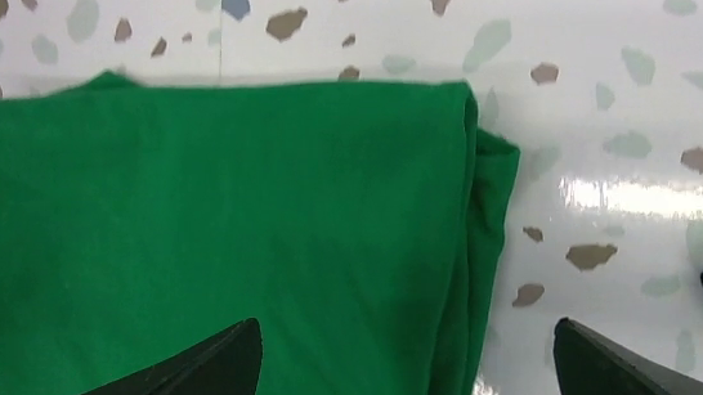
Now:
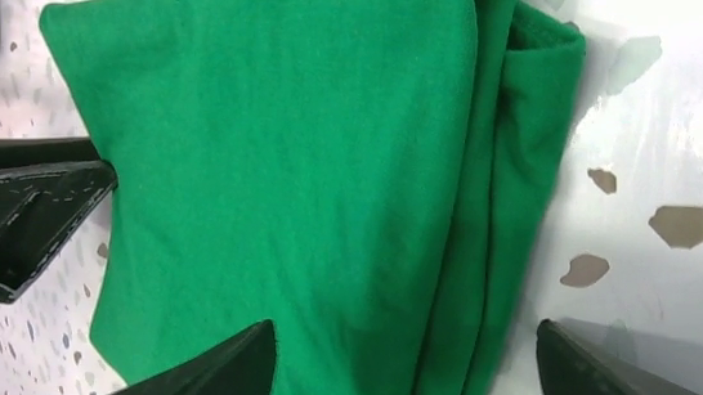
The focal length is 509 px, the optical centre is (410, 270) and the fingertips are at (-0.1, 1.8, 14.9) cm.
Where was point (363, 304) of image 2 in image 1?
[389, 351]
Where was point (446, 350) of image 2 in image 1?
[449, 368]
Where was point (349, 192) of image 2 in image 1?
[358, 262]
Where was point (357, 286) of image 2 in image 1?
[382, 338]
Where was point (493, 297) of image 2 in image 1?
[475, 323]
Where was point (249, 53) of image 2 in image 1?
[235, 156]
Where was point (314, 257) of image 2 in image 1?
[327, 321]
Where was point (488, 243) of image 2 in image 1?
[470, 285]
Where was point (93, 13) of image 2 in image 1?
[25, 113]
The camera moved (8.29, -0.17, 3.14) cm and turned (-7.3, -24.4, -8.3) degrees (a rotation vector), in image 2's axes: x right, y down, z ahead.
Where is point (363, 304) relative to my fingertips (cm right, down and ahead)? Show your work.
Match in image 1: (389, 351)
Lens distortion: small
Without the rotation = (389, 351) rotated by (7.3, 24.4, 8.3) degrees = (607, 301)
Shift in x = 607 - 363 = 244 px
Pixels from centre = 607 - 410 = 197 px
Depth = (focal length * move right - pixels from centre * move ahead) / shift = (509 * 8.29 - 197 * 3.14) / 244 = (4219.61 - 618.58) / 244 = 3601.03 / 244 = 14.8 cm
Right of the camera = (x - centre x) * depth / focal length = (363 - 410) * 14.8 / 509 = -1.4 cm
Down from the camera = (y - centre y) * depth / focal length = (304 - 270) * 14.8 / 509 = 1.0 cm
Offset = (right, down, depth) - fingertips = (-1.4, 1.0, 14.8) - (-0.1, 1.8, 14.9) = (-1.3, -0.8, -0.1) cm
Between the fingers? maybe
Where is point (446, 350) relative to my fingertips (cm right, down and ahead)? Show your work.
Match in image 1: (449, 368)
Lens distortion: small
Without the rotation = (449, 368) rotated by (7.3, 24.4, 8.3) degrees = (674, 332)
Shift in x = 674 - 446 = 228 px
Pixels from centre = 674 - 410 = 264 px
Depth = (focal length * move right - pixels from centre * move ahead) / shift = (509 * 8.29 - 264 * 3.14) / 228 = (4219.61 - 828.96) / 228 = 3390.65 / 228 = 14.9 cm
Right of the camera = (x - centre x) * depth / focal length = (446 - 410) * 14.9 / 509 = 1.1 cm
Down from the camera = (y - centre y) * depth / focal length = (350 - 270) * 14.9 / 509 = 2.3 cm
Offset = (right, down, depth) - fingertips = (1.1, 2.3, 14.9) - (-0.1, 1.8, 14.9) = (1.2, 0.5, 0.0) cm
Between the fingers? yes
